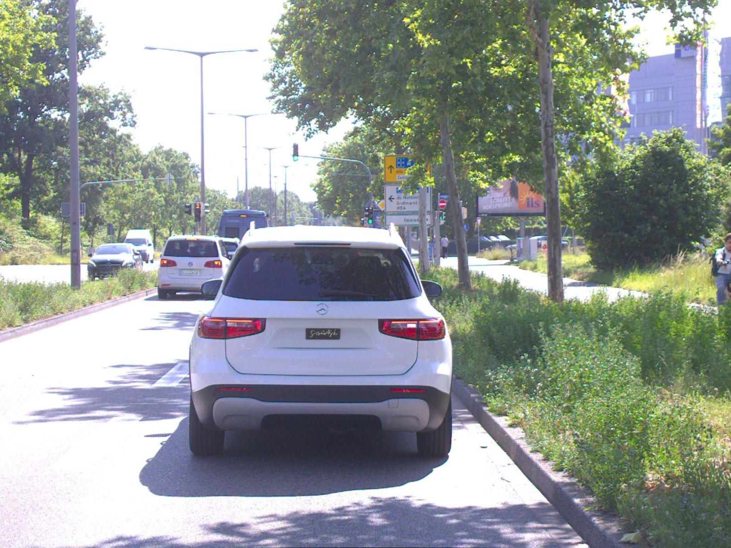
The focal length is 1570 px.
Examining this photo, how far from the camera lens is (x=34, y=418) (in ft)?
44.3

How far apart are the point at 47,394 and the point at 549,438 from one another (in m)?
6.46

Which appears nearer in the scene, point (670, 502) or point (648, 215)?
point (670, 502)

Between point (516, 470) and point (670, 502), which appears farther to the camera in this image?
point (516, 470)

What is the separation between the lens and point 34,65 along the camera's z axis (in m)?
56.4

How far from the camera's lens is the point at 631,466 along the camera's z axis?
319 inches

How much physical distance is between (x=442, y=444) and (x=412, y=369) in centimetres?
74

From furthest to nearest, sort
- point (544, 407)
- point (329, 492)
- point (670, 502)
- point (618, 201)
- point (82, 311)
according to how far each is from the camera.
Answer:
point (618, 201) > point (82, 311) > point (544, 407) > point (329, 492) > point (670, 502)

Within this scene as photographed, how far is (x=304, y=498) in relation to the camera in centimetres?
954

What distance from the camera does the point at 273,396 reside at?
10123 millimetres

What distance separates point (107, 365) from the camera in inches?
745

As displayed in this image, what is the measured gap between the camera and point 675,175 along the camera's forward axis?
179 feet

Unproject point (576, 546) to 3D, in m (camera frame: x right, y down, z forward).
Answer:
(1.07, 1.37, 7.95)

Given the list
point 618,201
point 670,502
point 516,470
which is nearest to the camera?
point 670,502

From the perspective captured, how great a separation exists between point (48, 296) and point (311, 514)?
1788 centimetres

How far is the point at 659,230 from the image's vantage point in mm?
53790

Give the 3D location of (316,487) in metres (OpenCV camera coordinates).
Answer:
(-0.31, 1.32, 9.77)

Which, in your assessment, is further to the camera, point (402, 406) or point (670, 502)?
point (402, 406)

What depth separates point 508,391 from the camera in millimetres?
13441

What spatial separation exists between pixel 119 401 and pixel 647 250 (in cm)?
4163

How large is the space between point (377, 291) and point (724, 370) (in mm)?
4849

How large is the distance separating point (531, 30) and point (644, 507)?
16291 millimetres

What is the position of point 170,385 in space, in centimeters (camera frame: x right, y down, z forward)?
(-206, 117, 1656)
